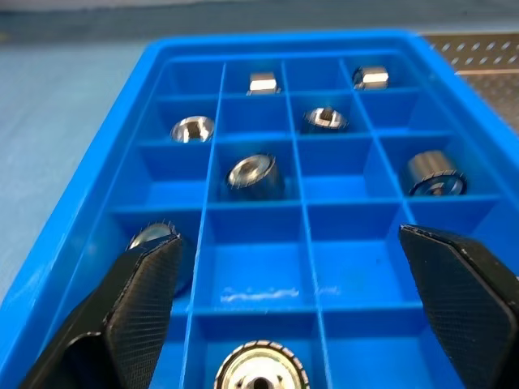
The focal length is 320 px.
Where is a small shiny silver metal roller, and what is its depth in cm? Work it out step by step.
Pixel: (255, 178)
Edges: (226, 177), (282, 177)
Size in pixels = 282 - 226 = 56 px
Actual size ≈ 3.5 cm
Depth = focal length × actual size / size in pixels = 320 × 3.5 / 56 = 20.0 cm
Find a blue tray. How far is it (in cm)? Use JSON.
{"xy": [294, 289], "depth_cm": 18.1}
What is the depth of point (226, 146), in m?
0.209
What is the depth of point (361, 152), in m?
0.213
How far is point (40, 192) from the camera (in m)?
0.240
